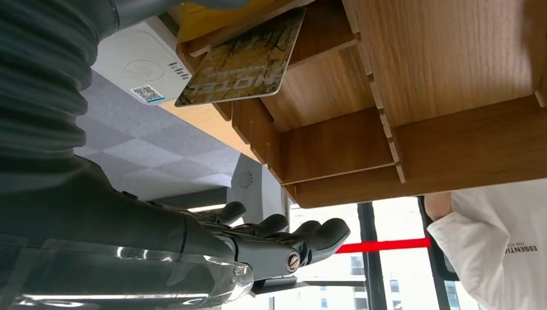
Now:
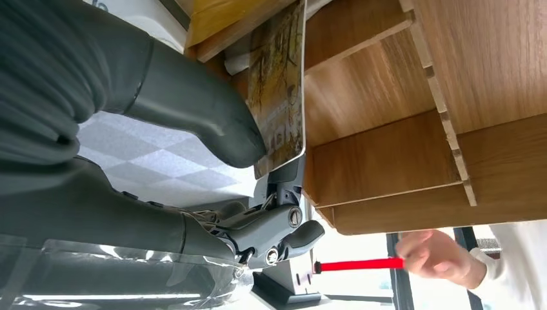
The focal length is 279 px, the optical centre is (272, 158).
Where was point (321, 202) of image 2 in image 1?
[286, 179]
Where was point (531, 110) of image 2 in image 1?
[447, 108]
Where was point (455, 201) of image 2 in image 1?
[389, 179]
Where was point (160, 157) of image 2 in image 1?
[135, 146]
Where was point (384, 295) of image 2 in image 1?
[357, 279]
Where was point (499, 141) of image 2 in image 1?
[425, 132]
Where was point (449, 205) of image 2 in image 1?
[386, 182]
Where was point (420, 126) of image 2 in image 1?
[366, 119]
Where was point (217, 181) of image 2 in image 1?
[194, 171]
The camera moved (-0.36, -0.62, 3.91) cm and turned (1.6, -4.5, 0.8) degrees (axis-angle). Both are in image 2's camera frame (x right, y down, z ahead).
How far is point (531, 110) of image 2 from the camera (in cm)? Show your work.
In image 1: (447, 108)
Lens distortion: small
With the camera's turn undone = (447, 108) rotated by (-1.6, 4.5, -0.8) degrees = (477, 111)
Parallax in x = 477 - 531 = -54 px
Pixels from centre = 477 - 272 = 205 px
Depth = (focal length · move right - pixels from centre · move ahead) / parallax = (279 · (-0.36) - 205 · 3.91) / (-54) = (-100.44 - 801.55) / (-54) = -901.99 / (-54) = 16.7 cm
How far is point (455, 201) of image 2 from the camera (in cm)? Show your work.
In image 1: (389, 179)
Lens distortion: small
With the camera's turn undone = (389, 179) rotated by (-1.6, 4.5, -0.8) degrees = (416, 186)
Parallax in x = 416 - 455 = -39 px
Pixels from centre = 416 - 272 = 144 px
Depth = (focal length · move right - pixels from centre · move ahead) / parallax = (279 · (-0.36) - 144 · 3.91) / (-39) = (-100.44 - 563.04) / (-39) = -663.48 / (-39) = 17.0 cm
